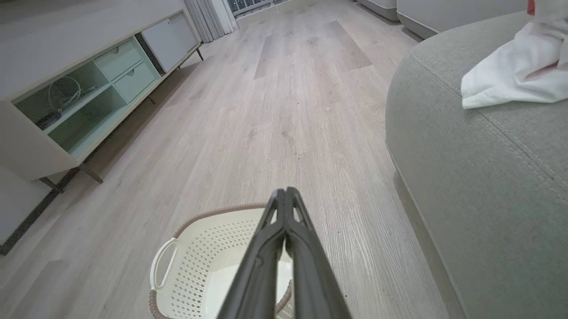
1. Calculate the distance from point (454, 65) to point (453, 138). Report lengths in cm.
Approximately 12.6 centimetres.
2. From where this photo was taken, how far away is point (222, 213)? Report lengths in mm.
Approximately 538 millimetres.
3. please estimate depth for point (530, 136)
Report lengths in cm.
Approximately 20.2 centimetres.
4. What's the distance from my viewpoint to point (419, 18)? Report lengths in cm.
Approximately 112.6 centimetres.
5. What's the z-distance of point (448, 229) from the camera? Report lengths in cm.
Approximately 31.0 centimetres.
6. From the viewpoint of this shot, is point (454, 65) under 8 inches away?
No.
